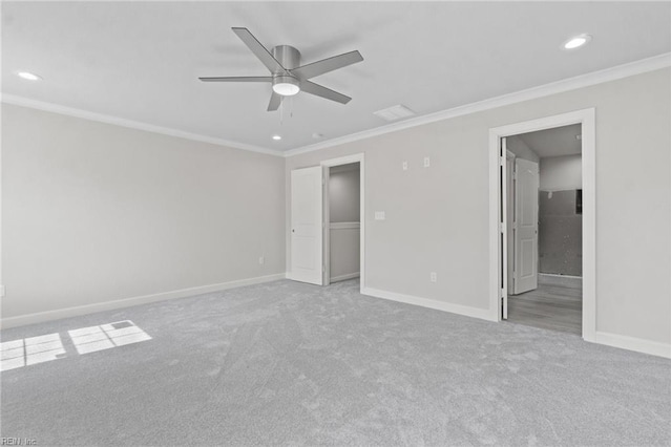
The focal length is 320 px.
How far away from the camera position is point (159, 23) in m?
2.10

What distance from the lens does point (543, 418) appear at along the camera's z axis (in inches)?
70.7

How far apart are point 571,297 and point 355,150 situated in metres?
3.82

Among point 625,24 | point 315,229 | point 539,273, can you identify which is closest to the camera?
point 625,24

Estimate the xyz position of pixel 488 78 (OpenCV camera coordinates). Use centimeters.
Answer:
(143, -136, 297)

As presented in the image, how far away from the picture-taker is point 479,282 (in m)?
3.68

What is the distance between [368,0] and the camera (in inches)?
74.8

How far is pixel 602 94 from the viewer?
2896 mm

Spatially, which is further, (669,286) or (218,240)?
(218,240)

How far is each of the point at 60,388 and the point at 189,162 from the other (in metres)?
3.38

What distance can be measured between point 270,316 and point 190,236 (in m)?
2.01

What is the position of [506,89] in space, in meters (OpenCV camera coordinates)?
(1.74, -1.36, 3.23)

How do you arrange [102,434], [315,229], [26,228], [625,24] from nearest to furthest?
[102,434] → [625,24] → [26,228] → [315,229]

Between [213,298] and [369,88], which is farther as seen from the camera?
[213,298]

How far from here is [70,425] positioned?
1741 mm

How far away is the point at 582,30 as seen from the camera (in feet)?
7.28

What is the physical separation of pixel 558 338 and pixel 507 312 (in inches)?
33.2

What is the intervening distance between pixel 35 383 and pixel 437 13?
364 cm

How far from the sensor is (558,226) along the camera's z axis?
670 cm

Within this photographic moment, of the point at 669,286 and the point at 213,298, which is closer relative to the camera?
the point at 669,286

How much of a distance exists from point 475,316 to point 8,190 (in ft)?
17.3

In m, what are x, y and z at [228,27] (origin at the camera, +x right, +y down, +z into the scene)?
(-0.72, -1.32, 2.15)

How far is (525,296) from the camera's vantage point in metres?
4.71
